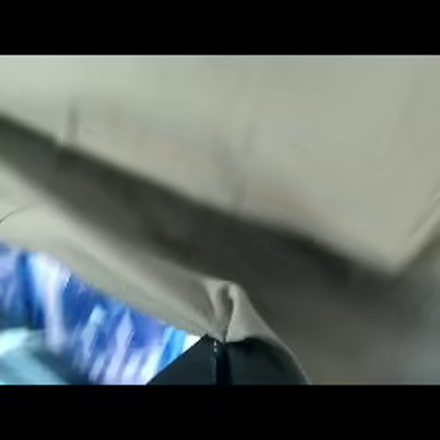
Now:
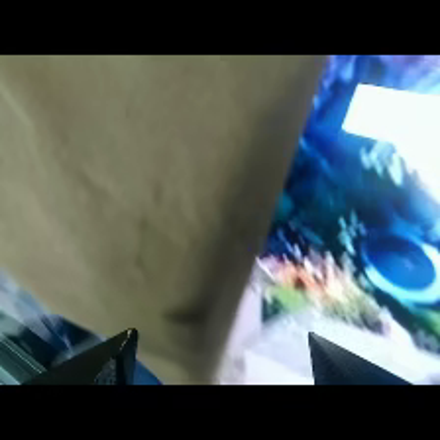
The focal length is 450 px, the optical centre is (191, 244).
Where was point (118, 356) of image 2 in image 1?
on the gripper
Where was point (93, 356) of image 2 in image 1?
on the gripper
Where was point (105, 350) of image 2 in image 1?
on the gripper
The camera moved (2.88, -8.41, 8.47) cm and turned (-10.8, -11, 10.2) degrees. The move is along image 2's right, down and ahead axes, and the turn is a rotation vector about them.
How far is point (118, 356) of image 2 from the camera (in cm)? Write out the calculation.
Match in image 1: it moves with the camera, so can't triangulate
Estimated depth: about 17.4 cm
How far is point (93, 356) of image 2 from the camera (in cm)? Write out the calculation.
Match in image 1: it moves with the camera, so can't triangulate
Estimated depth: about 15.9 cm
